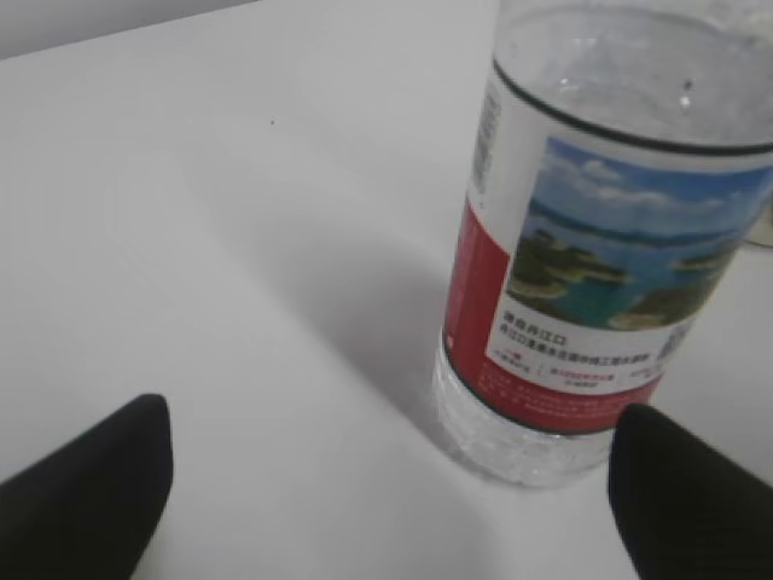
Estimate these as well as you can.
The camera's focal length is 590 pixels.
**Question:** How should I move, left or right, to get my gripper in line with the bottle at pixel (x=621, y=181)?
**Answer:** right

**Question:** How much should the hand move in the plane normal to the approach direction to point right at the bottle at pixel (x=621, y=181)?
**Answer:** right: 0.040m / up: 0.052m

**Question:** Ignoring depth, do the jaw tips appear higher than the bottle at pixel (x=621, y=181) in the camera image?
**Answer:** no

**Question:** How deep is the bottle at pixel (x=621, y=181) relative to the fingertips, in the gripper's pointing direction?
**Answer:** 0.009m

